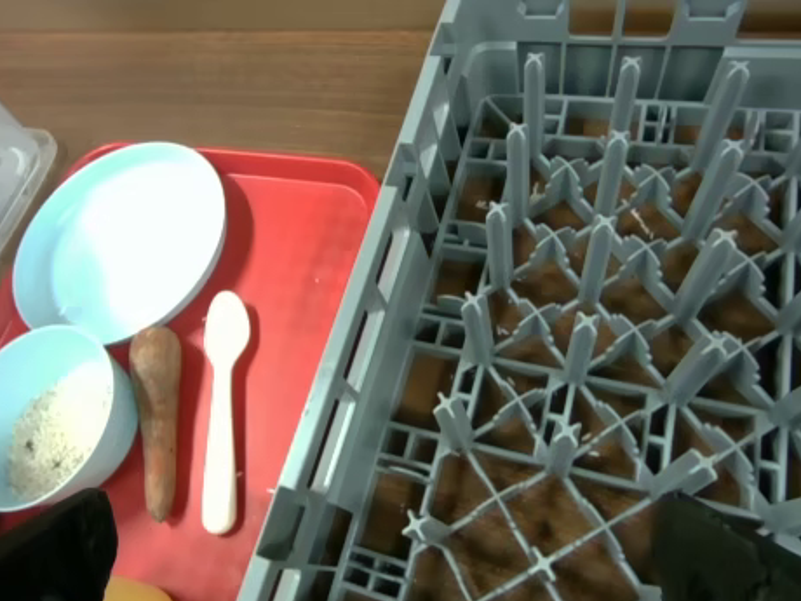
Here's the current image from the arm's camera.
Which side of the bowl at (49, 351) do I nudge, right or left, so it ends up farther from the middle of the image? Right.
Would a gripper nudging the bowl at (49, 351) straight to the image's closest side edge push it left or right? Left.
